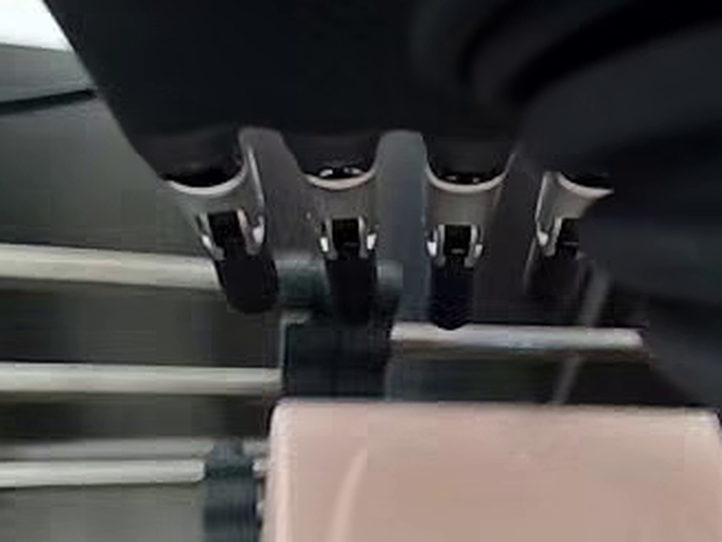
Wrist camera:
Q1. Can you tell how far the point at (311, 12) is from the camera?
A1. 8.0 centimeters

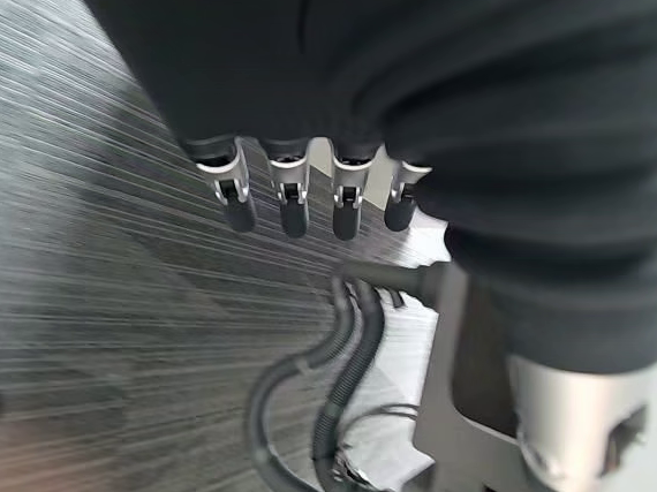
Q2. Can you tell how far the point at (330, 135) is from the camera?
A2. 9.4 centimeters

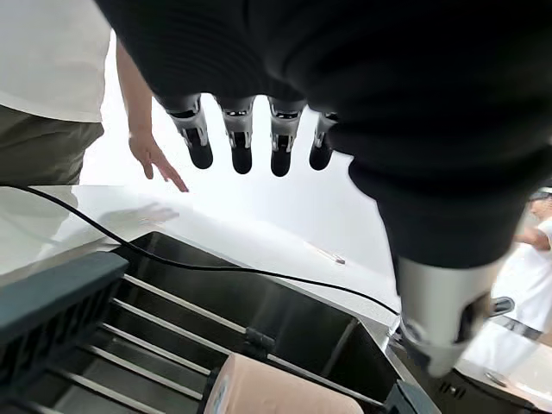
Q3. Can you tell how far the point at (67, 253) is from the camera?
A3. 24.4 centimeters

